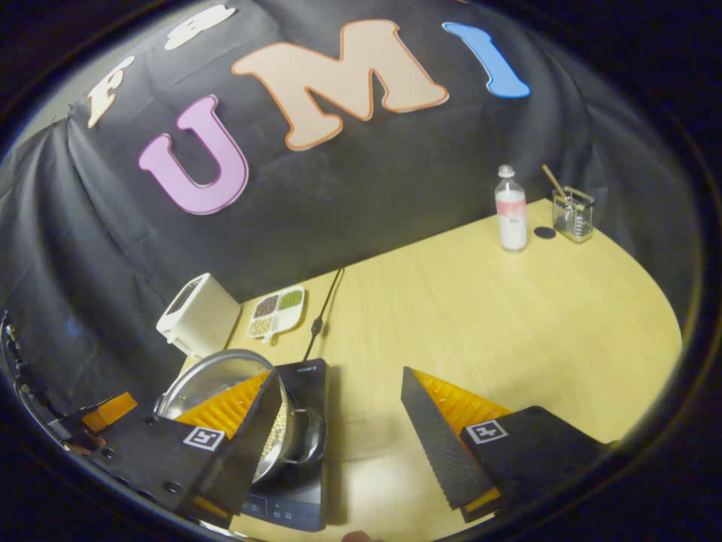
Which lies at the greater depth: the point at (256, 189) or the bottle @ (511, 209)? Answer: The point at (256, 189) is more distant.
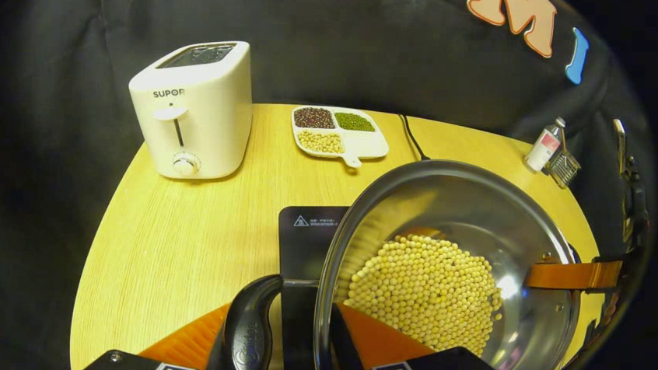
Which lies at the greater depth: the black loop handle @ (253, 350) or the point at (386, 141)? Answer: The point at (386, 141) is more distant.
